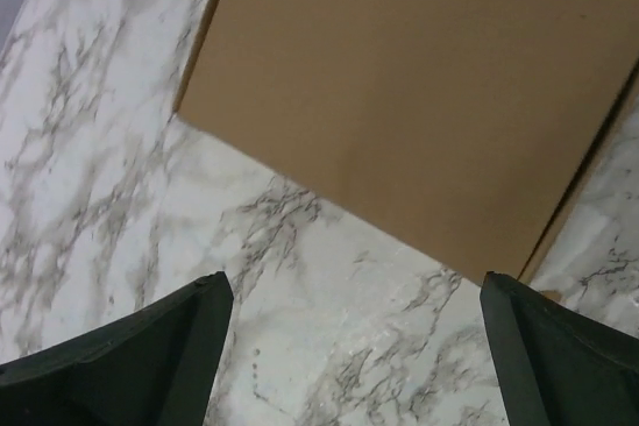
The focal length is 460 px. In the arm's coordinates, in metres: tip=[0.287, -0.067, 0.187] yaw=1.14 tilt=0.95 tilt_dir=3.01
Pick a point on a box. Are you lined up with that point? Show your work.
Box: pixel (444, 90)
Where the gripper would land if it went straight down: (438, 266)
Error right in the image ≈ 0.006 m
Error up in the image ≈ 0.095 m
Image right, in the arm's axes = (cos(yaw), sin(yaw)) = (cos(1.14), sin(1.14)) = (0.418, 0.909)
Image up, in the arm's axes = (-sin(yaw), cos(yaw)) = (-0.909, 0.418)
Move = error right × image right + error up × image up = 0.006 × (0.418, 0.909) + 0.095 × (-0.909, 0.418) = (-0.084, 0.045) m
Goal = tip + move = (0.287, -0.067) + (-0.084, 0.045) = (0.203, -0.022) m
Distance to move = √((-0.084)² + 0.045²) = 0.095 m
Lined up (within 0.02 m)? 0.095 ≥ 0.02, so no
